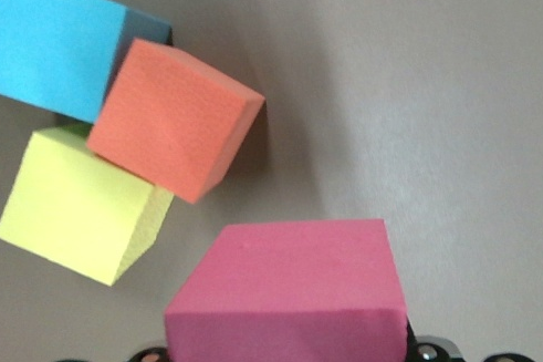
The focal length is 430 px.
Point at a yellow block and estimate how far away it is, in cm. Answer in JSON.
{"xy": [79, 211], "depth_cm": 21.4}
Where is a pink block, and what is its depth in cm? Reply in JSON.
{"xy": [288, 320], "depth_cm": 10.1}
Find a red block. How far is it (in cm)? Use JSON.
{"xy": [175, 121], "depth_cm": 20.4}
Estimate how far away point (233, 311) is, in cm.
10.2
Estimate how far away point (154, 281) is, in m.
0.280
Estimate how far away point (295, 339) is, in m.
0.102
